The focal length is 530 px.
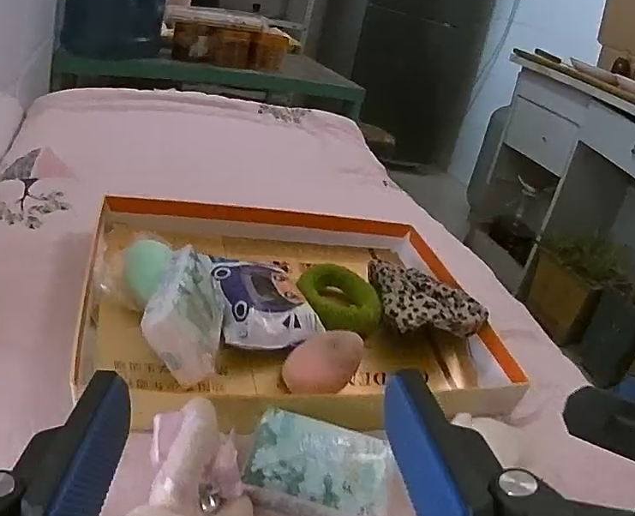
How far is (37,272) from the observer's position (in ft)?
1.189

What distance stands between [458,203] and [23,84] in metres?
2.056

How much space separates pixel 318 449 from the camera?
25.6cm

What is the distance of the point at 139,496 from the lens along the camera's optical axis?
234 millimetres

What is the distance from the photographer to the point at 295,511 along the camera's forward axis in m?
0.244

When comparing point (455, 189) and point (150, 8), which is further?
point (455, 189)

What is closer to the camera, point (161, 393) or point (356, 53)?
point (161, 393)

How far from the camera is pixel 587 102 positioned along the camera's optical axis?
1.349 m

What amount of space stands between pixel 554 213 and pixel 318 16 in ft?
5.080

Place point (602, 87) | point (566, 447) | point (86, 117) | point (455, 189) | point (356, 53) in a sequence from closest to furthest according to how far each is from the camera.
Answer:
1. point (566, 447)
2. point (86, 117)
3. point (602, 87)
4. point (356, 53)
5. point (455, 189)

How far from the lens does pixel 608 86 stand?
1256mm

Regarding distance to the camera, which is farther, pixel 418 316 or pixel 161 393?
pixel 418 316

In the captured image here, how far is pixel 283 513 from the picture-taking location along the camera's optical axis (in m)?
0.248

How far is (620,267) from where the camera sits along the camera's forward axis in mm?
1465

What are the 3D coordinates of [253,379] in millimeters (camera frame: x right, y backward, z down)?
(-40, -330, 78)

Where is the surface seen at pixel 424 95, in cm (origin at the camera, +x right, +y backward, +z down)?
(54.4, -249.8, -79.9)

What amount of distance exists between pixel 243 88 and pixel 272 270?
38.42 inches

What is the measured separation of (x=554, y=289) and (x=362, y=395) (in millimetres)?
1380

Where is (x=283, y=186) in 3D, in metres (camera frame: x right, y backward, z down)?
(-0.041, -0.632, -0.086)

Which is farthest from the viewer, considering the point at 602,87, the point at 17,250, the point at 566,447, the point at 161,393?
the point at 602,87

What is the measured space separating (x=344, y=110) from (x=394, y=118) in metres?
1.140

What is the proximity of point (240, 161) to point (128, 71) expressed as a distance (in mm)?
656

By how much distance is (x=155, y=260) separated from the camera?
34.7 cm
